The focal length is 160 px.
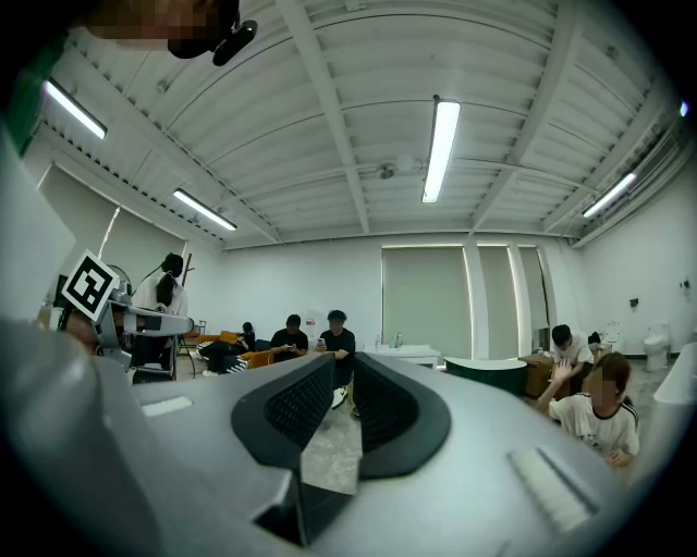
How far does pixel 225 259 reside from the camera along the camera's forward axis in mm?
3615

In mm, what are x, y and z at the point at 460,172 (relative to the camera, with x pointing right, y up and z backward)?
(1360, 1161, -1525)

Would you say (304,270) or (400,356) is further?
(304,270)

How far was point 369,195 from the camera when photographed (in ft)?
6.887

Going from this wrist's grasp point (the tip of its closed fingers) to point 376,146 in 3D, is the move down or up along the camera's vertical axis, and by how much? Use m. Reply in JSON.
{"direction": "up", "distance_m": 1.306}

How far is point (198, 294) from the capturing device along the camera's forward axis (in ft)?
10.037

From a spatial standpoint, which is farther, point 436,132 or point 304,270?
point 304,270

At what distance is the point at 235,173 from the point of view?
1.698 m

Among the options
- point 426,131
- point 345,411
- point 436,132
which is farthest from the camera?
point 345,411

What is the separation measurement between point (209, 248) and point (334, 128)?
390.0 cm

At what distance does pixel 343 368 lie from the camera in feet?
5.656

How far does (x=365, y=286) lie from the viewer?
269.3 cm

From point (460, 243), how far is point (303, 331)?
9.835 feet

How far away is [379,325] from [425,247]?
1.537m

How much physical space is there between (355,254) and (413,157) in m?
1.845

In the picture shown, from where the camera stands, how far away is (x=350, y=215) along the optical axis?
2.594 m

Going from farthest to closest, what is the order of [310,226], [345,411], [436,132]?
[310,226], [345,411], [436,132]

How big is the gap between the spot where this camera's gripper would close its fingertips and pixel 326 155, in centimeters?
193.9

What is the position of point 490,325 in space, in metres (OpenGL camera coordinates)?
(2.330, -0.860, -2.046)

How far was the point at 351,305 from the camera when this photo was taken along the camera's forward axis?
2.653m

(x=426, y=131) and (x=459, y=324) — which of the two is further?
(x=459, y=324)

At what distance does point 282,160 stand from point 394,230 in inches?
74.53

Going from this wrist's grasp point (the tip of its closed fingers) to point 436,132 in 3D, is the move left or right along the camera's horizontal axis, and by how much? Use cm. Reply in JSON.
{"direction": "right", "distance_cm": 71.3}

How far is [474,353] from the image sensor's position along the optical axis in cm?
199.5

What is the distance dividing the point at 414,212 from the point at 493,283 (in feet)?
5.928

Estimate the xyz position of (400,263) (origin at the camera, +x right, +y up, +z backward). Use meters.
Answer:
(0.952, 0.133, -2.697)

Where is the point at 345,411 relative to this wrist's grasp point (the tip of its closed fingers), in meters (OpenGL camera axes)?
(0.034, -1.605, -1.506)
